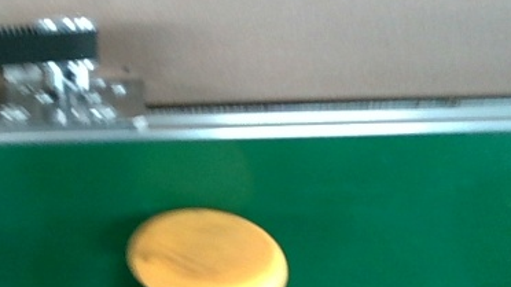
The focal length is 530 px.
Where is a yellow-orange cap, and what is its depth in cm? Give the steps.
Position in the image: (208, 260)
Opposite edges: (128, 262), (286, 262)
Apparent span = 286 − 128 = 158 px
Physical span ≈ 4.2 cm
Depth = focal length × physical span ÷ apparent span = 530 × 4.2 ÷ 158 = 14.1 cm
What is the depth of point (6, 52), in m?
0.16
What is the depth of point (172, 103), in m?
0.21
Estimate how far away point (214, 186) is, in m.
0.15
